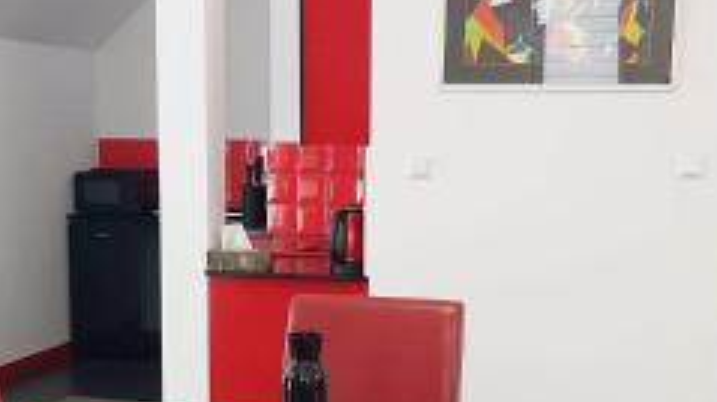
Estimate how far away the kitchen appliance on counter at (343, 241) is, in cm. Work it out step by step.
Opposite edges: (346, 205), (345, 278)
Physical size ~ 23.9 cm
Apparent size = sqrt((346 - 345)**2 + (278 - 205)**2) = 73 px
Focal length ~ 1140 px
Distance from the camera = focal length * physical size / apparent size = 1140 * 23.9 / 73 = 373.2 cm
